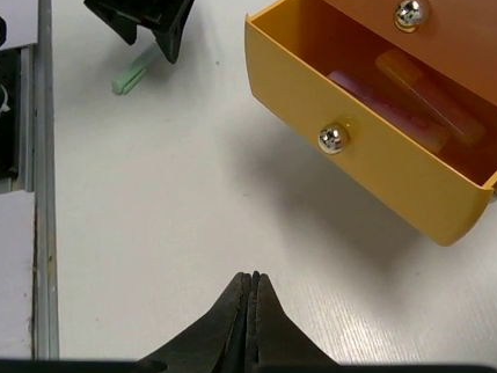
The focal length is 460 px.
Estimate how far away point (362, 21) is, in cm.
33.3
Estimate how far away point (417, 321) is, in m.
0.411
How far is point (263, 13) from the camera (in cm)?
35.0
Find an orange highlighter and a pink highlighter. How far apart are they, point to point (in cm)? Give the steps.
Orange highlighter: at (395, 65), depth ≈ 39.6 cm
Pink highlighter: at (418, 129), depth ≈ 37.5 cm
Gap in the image plane ≈ 6.2 cm
Depth gap = 39.6 - 37.5 = 2.1 cm
Distance = √(gap in the image plane² + depth gap²) = √(6.2² + 2.1²) = 6.5 cm
